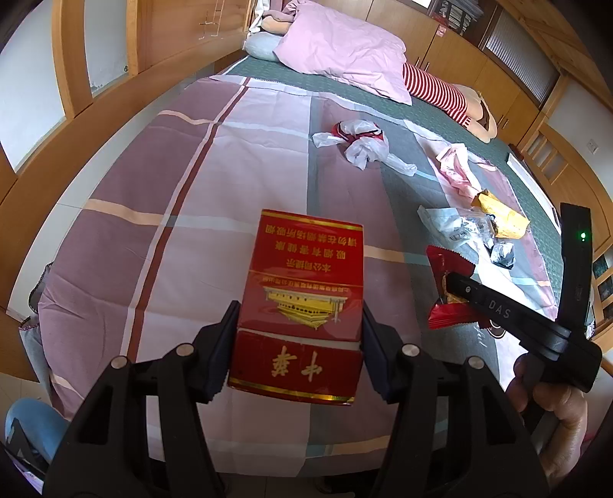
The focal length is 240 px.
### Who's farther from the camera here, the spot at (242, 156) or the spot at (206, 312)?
spot at (242, 156)

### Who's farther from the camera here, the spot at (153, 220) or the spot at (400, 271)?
spot at (400, 271)

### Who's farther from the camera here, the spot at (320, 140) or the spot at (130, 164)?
spot at (320, 140)

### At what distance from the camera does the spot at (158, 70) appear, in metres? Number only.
0.271

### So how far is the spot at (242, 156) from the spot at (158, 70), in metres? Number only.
0.255

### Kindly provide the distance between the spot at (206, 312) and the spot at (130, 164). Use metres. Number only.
0.217

